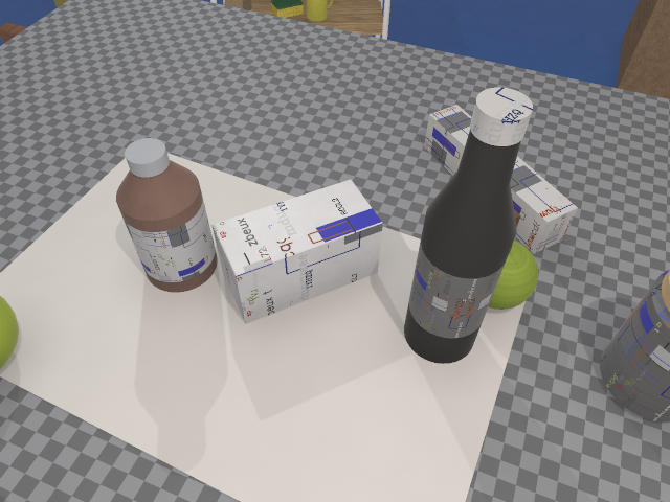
Prompt: which is nearer, the bottle at [468, 232] or the box at [298, 249]
Response: bottle

Prompt: From the camera's viewpoint, is point [528, 179] closer in than point [610, 349]?
Response: No.

Prompt: Of point [235, 278] and point [217, 274], which is a longer way from the camera?
Response: point [217, 274]

Prompt: Let me know whether point [320, 282] is farther from the camera than 21 cm.
Response: Yes.

Prompt: Find the difference in distance from the camera, point [399, 217] versus point [143, 240]. (in cm) Digits only.
Response: 11.6

Prompt: how far between the box at [298, 249] and point [235, 278]
(in cm) Digits only.
Response: 5.5

Prompt: What is the direct line distance between the bottle at [468, 232] and point [143, 240]? (in cm) Digits only.
Response: 25.8

